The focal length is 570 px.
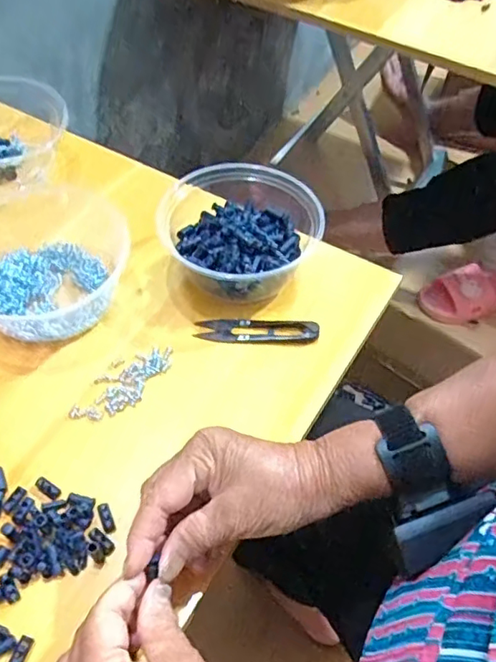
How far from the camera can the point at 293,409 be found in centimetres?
45.2

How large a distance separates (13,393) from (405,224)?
2.601ft

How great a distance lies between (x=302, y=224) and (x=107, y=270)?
97.9 centimetres

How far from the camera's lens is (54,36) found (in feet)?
2.958

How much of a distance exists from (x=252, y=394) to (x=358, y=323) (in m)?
0.107

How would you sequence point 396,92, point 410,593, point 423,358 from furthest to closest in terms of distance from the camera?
point 396,92, point 423,358, point 410,593

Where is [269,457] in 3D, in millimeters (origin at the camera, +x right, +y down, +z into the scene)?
(13, 77, 339)

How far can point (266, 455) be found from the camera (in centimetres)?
34.0

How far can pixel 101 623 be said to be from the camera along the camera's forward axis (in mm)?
291

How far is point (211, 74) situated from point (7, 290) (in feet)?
2.946

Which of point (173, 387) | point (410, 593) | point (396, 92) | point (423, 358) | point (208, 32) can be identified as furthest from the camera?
point (396, 92)

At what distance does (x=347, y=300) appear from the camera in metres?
0.488

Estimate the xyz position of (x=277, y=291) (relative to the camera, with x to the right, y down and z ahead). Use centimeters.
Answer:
(2.5, -3.3, 49.4)

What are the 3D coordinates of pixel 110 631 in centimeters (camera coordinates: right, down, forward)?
(-7.3, 15.9, 29.1)

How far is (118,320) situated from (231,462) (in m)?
0.202

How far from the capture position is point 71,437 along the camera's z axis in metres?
0.421

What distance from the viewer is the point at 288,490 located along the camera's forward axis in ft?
1.073

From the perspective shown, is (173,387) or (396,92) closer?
(173,387)

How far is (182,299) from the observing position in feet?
1.658

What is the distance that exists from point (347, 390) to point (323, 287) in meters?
0.539

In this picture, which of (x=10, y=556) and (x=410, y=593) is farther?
(x=10, y=556)

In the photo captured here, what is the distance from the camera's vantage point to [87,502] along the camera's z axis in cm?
38.5

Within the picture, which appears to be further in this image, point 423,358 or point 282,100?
point 282,100
